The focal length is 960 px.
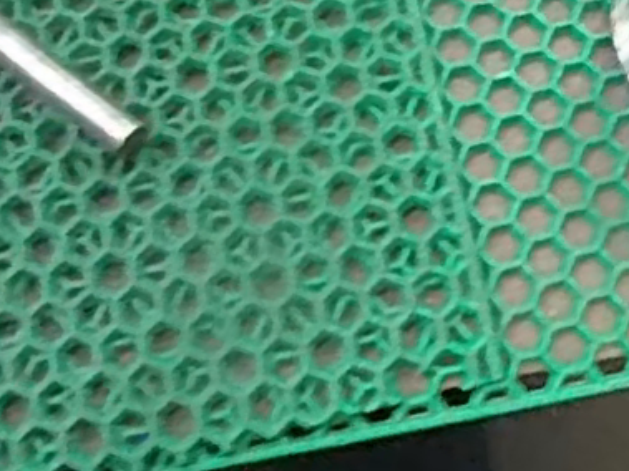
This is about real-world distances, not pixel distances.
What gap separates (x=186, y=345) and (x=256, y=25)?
0.306 feet

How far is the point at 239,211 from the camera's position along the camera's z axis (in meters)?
0.262

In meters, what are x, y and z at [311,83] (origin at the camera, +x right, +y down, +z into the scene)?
(-0.001, -0.043, 0.269)

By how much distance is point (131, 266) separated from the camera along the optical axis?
259mm

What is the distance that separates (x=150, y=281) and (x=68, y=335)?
25 millimetres

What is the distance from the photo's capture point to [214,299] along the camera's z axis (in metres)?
0.256

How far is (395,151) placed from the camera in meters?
0.263

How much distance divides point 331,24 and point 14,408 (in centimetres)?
13.5

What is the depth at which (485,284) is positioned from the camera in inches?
9.97

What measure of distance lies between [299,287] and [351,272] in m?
0.014

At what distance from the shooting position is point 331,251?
0.846 ft

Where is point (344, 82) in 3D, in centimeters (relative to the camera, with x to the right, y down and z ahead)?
(0.8, -4.3, 26.9)

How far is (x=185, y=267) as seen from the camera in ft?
0.847

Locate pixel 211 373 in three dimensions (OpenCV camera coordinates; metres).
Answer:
(-0.027, 0.036, 0.251)

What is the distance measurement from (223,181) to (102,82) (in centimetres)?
4.5

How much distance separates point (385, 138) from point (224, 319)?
0.066 metres

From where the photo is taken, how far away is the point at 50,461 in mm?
249

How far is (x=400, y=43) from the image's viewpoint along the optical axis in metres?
0.271
